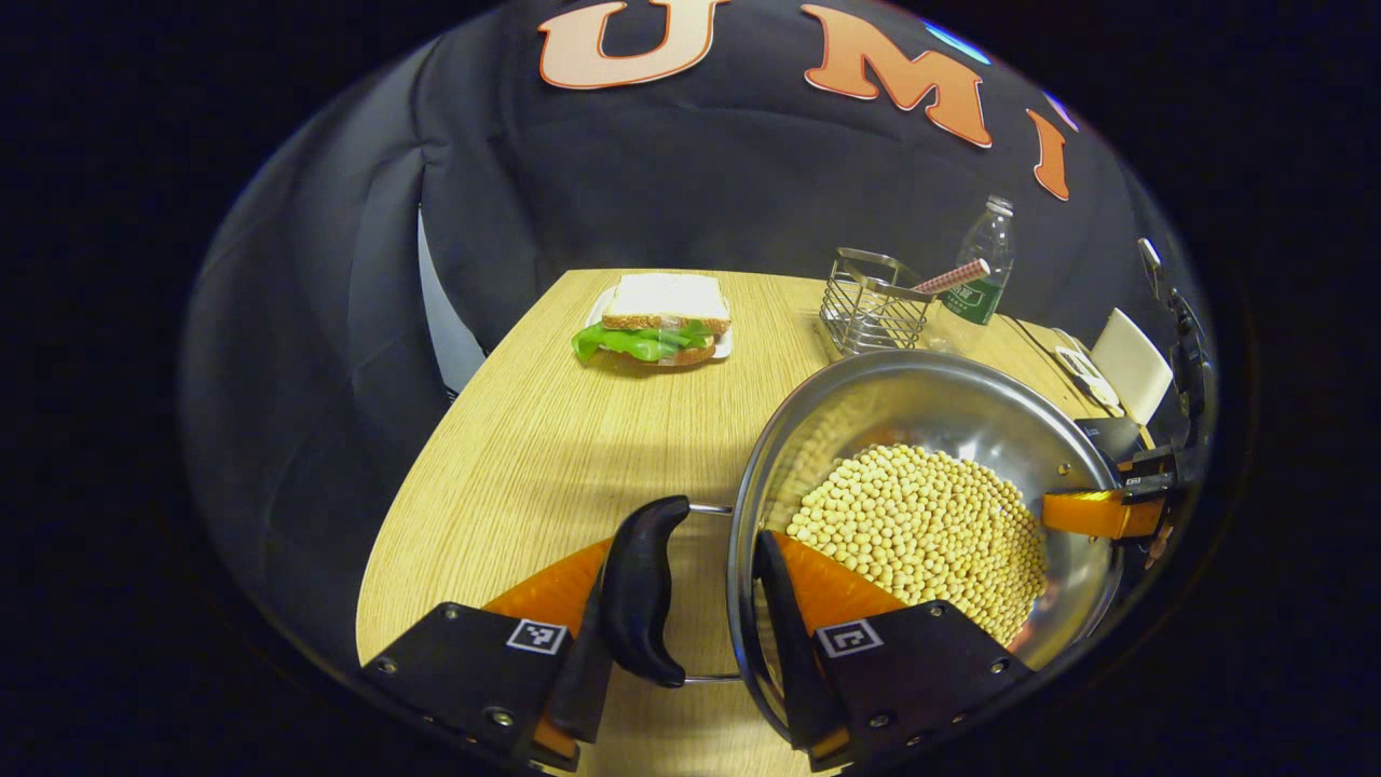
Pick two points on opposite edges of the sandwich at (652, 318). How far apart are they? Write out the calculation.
True size ≈ 9.7 cm
Endpoints: (601, 317), (729, 320)
Apparent size = √((729 − 601)² + (320 − 317)²) = 128 px
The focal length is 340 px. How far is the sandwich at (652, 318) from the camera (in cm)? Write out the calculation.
Depth = focal length × true size / apparent size = 340 × 9.7 / 128 = 25.8 cm
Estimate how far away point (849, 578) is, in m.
0.090
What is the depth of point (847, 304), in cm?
28.7
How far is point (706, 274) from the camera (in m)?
0.444
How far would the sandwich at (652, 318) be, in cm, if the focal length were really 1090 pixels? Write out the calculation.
Depth = focal length × true size / apparent size = 1090 × 9.7 / 128 = 82.6 cm
